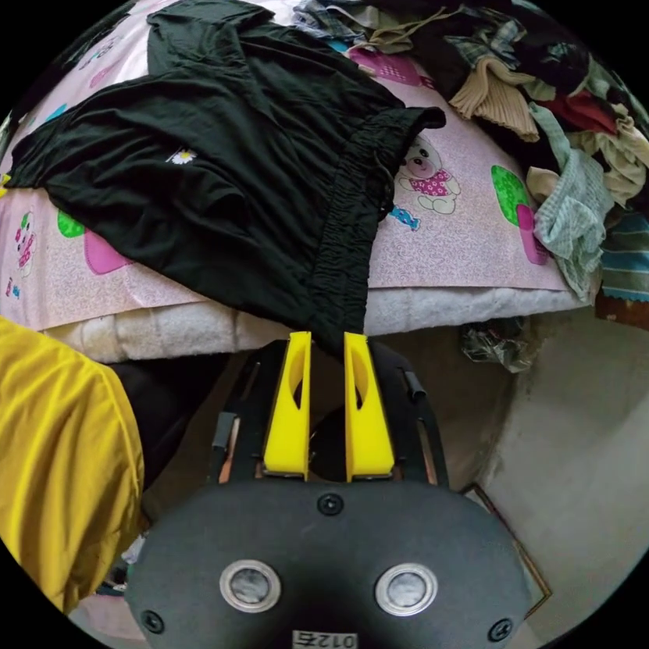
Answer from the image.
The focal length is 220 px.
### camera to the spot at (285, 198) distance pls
Approximately 17.6 cm.

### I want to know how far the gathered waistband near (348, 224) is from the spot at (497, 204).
The distance is about 24.6 cm.

